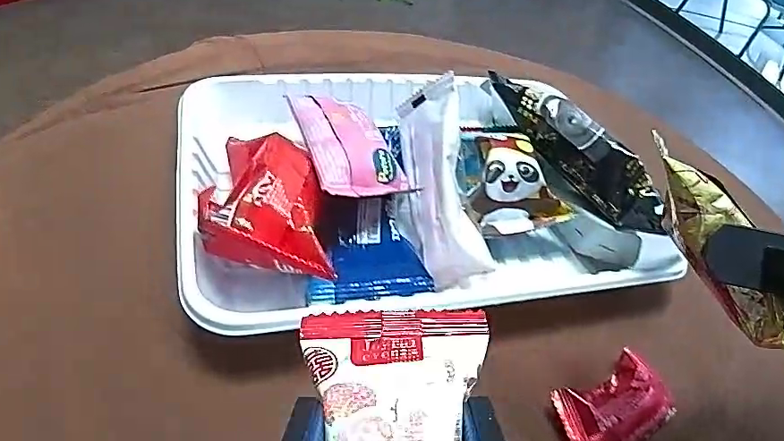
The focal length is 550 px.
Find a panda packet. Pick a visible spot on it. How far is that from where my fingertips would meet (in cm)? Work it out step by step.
Where the fingertips would meet: at (389, 421), depth ≈ 13.1 cm
Panda packet: at (506, 191), depth ≈ 27.4 cm
Forward = object depth - fingertip depth = 27.4 - 13.1 = 14.3 cm
Right of the fingertips ≈ 5.9 cm
Down from the fingertips ≈ -7.9 cm
Straight-line distance = sqrt(forward^2 + right^2 + down^2) = sqrt(14.3^2 + 5.9^2 + (-7.9)^2) = 17.4 cm
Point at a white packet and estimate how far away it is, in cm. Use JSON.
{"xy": [431, 216], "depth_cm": 25.3}
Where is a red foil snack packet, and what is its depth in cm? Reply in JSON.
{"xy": [396, 377], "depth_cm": 11.3}
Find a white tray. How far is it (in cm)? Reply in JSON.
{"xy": [217, 284], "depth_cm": 23.1}
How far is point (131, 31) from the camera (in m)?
1.281
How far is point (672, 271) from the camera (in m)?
0.273
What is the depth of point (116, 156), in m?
0.303
